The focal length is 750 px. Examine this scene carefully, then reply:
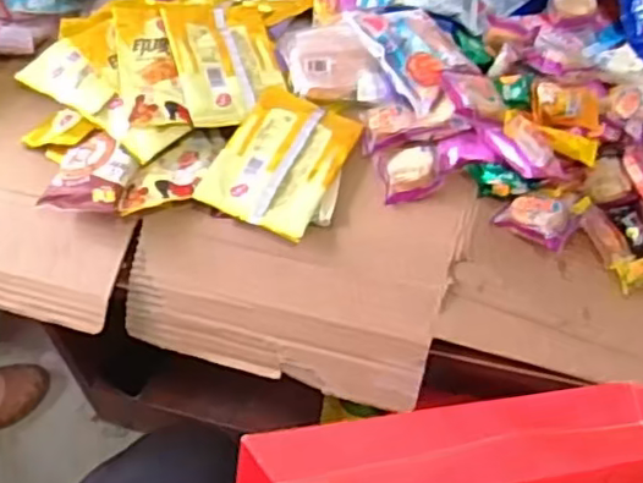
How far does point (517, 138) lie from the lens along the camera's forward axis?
0.633 metres

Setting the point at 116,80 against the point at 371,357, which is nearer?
the point at 371,357

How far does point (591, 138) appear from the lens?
0.661 meters

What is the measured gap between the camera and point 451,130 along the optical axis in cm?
66.7

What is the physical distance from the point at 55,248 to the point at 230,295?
17.4 centimetres

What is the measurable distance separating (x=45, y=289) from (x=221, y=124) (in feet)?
0.731

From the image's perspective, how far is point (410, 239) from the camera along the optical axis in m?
0.636

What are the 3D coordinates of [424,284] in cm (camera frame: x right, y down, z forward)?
(8.2, 3.6, 62.3)

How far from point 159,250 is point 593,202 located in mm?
384

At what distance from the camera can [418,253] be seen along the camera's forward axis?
629 mm

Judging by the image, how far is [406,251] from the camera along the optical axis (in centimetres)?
63.2

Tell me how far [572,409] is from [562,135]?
0.936 ft

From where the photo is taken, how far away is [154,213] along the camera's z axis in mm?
672

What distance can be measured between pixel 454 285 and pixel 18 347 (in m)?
0.832

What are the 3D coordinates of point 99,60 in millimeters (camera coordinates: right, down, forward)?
(-214, -172, 702)

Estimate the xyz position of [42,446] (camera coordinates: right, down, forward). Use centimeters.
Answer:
(-41.0, 30.1, 104.5)

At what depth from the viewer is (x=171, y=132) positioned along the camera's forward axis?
2.231 ft

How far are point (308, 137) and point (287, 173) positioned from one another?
44 mm

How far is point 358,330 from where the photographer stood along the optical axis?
63.2 centimetres
